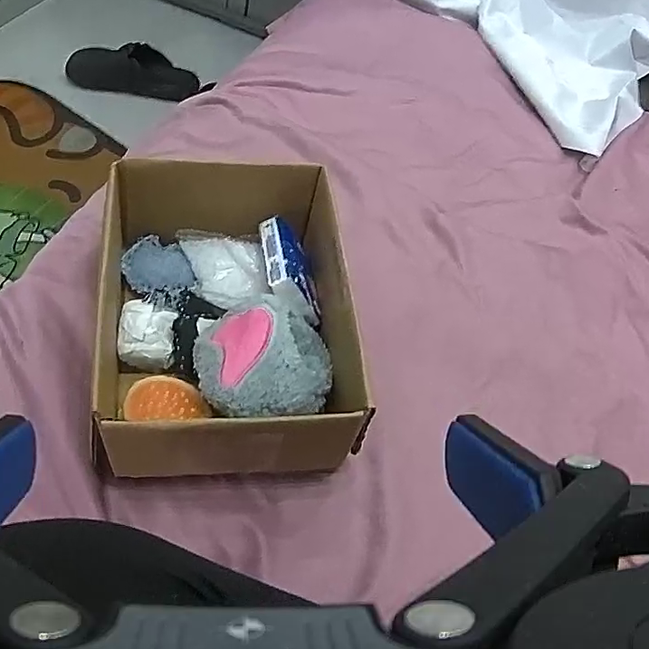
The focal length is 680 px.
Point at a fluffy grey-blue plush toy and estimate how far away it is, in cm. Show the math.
Position in the image: (262, 362)
Opposite edges: (195, 362), (329, 354)
Span in pixels = √((329 - 195)² + (362 - 354)²) = 134 px
Physical span ≈ 8.1 cm
Distance from the camera = focal length × physical span / span in pixels = 680 × 8.1 / 134 = 41.1 cm
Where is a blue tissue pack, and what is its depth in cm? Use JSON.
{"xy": [287, 268], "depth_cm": 44.7}
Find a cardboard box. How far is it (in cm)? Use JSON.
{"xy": [161, 199], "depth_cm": 48.8}
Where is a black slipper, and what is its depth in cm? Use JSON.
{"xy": [137, 68], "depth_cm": 132.5}
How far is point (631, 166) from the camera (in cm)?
65.3
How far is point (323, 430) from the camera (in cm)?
36.5
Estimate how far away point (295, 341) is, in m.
0.406
